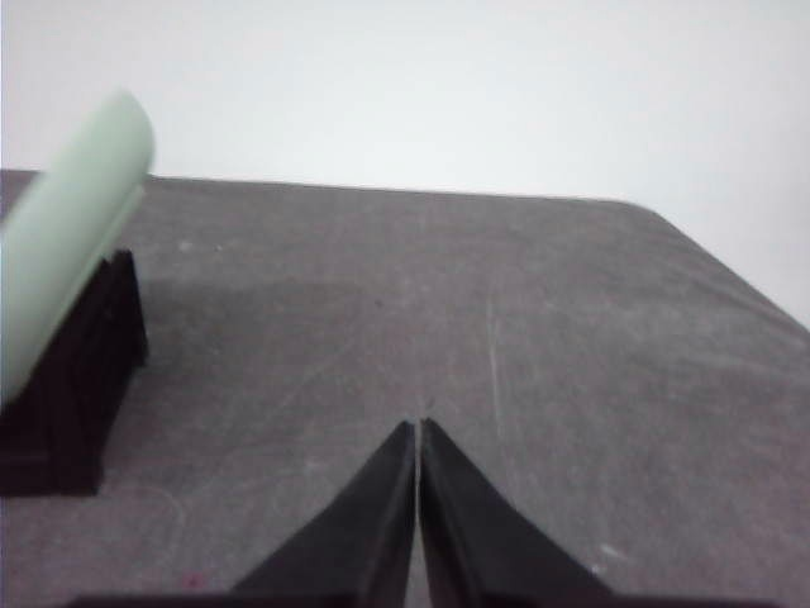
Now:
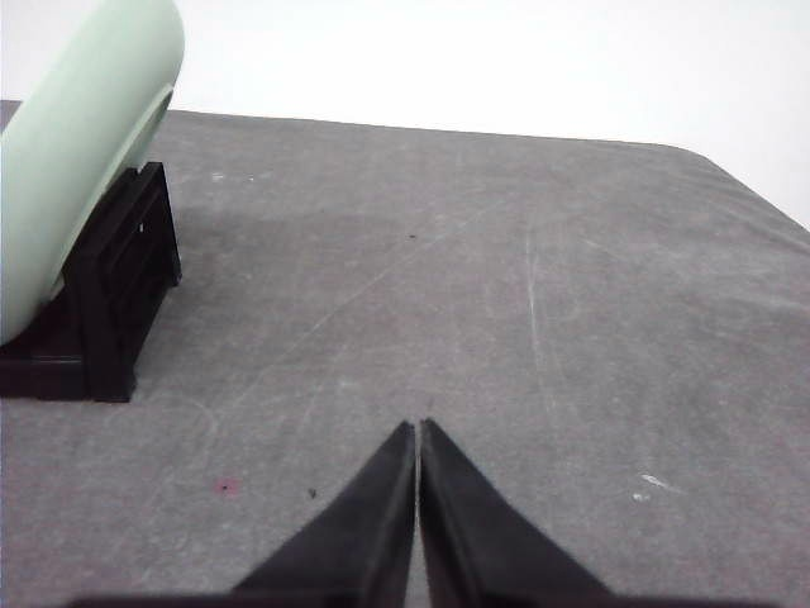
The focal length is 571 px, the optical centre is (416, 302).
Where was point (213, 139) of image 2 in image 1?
[180, 207]
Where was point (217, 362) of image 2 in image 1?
[184, 447]
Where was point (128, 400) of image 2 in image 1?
[95, 493]
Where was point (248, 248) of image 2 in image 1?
[216, 322]
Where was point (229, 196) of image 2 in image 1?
[197, 267]
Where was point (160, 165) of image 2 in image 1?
[128, 252]
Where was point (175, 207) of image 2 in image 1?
[143, 281]
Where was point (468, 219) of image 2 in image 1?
[432, 284]
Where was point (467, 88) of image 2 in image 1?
[429, 151]
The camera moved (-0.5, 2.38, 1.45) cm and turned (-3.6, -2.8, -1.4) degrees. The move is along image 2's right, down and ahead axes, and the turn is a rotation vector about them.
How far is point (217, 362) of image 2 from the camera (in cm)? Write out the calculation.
Same point in image 1: (184, 447)
Lens distortion: small
Without the rotation = (184, 447) rotated by (3.6, 2.8, 1.4) degrees = (216, 402)
Disparity in y = 402 - 362 = 40 px
Pixels from centre = 402 - 302 = 100 px
Depth = (focal length * move down - pixels from centre * move ahead) / disparity = (571 * 2.38 - 100 * 1.45) / 40 = (1358.98 - 145) / 40 = 1213.98 / 40 = 30.3 cm
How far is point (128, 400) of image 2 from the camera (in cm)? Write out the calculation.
Same point in image 1: (95, 493)
Lens distortion: small
Without the rotation = (95, 493) rotated by (3.6, 2.8, 1.4) degrees = (132, 442)
Disparity in y = 442 - 400 = 42 px
Pixels from centre = 442 - 302 = 140 px
Depth = (focal length * move down - pixels from centre * move ahead) / disparity = (571 * 2.38 - 140 * 1.45) / 42 = (1358.98 - 203) / 42 = 1155.98 / 42 = 27.5 cm
